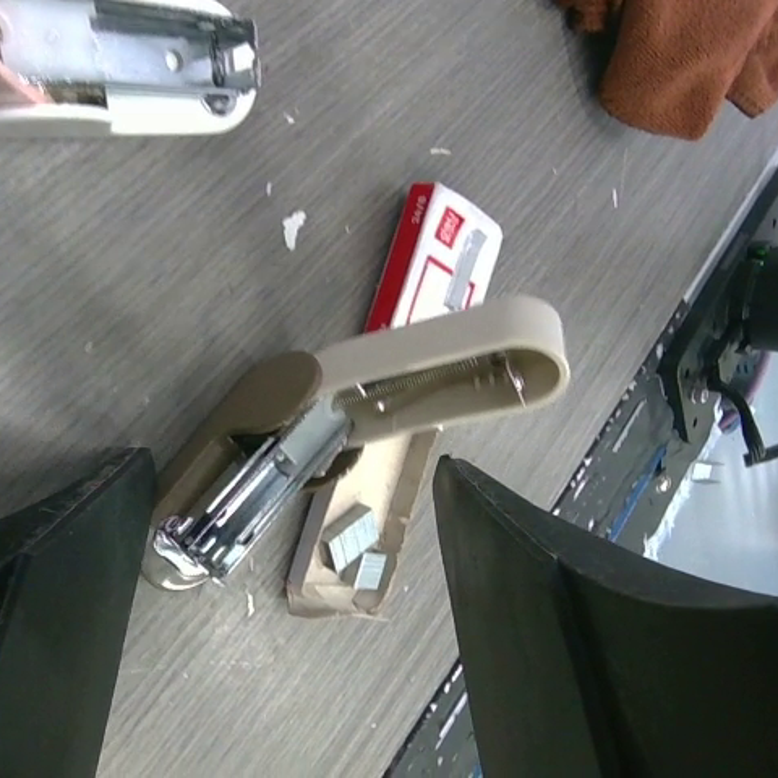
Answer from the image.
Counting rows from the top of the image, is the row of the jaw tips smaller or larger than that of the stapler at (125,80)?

Larger.

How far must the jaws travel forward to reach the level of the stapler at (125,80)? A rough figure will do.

Approximately 4 cm.

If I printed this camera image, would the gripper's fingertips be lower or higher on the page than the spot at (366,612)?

Higher.

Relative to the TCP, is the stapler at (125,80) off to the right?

no

